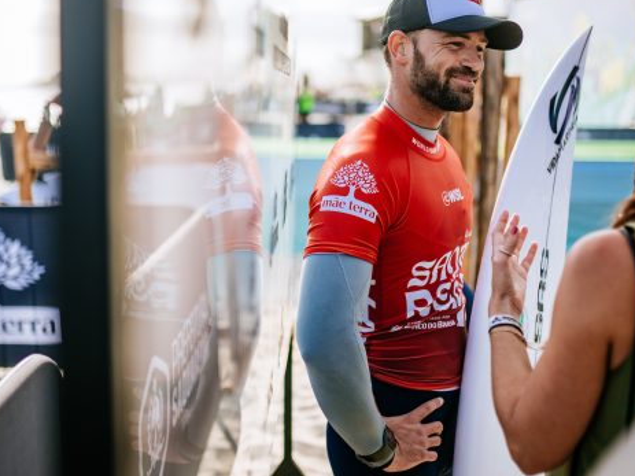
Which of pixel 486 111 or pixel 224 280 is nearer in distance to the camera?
pixel 224 280

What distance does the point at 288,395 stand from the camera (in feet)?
8.66

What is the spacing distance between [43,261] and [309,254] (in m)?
2.96

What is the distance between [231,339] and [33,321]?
3.32 m

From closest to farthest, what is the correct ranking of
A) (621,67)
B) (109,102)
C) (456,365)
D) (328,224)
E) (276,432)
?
1. (109,102)
2. (328,224)
3. (456,365)
4. (276,432)
5. (621,67)

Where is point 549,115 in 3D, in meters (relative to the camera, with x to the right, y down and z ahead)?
(0.66, -0.35, 1.91)

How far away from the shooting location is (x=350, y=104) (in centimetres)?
2611

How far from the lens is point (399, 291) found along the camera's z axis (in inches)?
65.2

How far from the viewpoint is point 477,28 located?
1.73 meters

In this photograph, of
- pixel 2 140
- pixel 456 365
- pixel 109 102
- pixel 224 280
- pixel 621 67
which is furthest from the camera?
pixel 621 67

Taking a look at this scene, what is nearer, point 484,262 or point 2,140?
point 484,262

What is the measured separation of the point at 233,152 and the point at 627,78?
1699 centimetres

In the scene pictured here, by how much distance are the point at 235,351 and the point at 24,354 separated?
132 inches

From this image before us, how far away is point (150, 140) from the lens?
535 millimetres

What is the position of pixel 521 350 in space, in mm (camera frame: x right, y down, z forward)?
(356, 196, 1175)

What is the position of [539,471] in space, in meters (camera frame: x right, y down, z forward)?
(0.34, 0.35, 1.03)

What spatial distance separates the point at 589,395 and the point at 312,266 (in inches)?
27.0

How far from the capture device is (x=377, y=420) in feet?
5.05

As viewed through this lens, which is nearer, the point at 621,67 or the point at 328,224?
the point at 328,224

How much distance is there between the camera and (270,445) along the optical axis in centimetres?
226

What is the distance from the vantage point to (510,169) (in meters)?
1.85

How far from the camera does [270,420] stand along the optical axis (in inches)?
83.4

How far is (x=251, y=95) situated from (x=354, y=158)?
37cm
